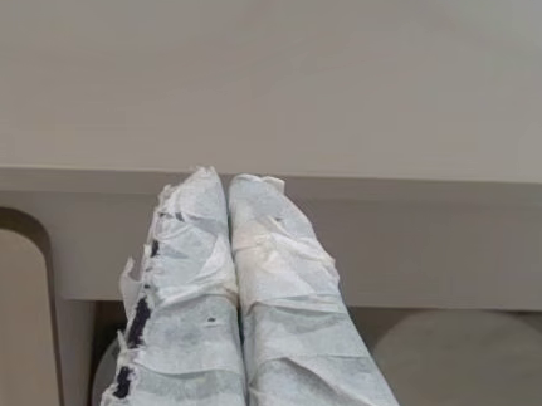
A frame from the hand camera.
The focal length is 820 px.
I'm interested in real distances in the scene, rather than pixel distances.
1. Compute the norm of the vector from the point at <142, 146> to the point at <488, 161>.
6.3 inches.
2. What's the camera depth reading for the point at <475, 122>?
16.6 inches.
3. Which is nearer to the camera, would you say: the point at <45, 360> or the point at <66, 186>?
The point at <66, 186>.
